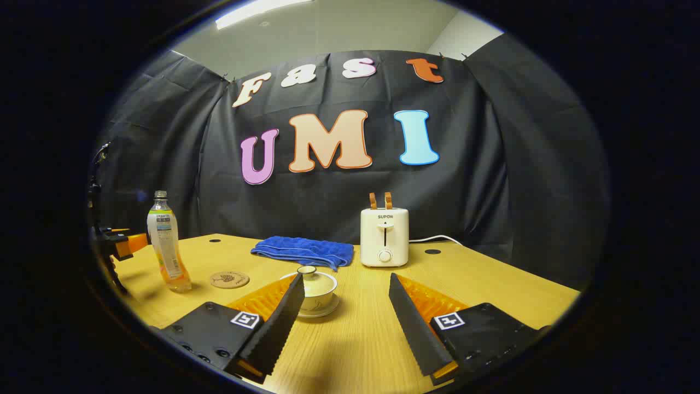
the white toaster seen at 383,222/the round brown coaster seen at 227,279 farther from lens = white toaster
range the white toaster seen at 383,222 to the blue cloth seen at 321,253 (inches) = 9.0
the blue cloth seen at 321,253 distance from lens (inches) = 20.7
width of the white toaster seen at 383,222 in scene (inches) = 5.1
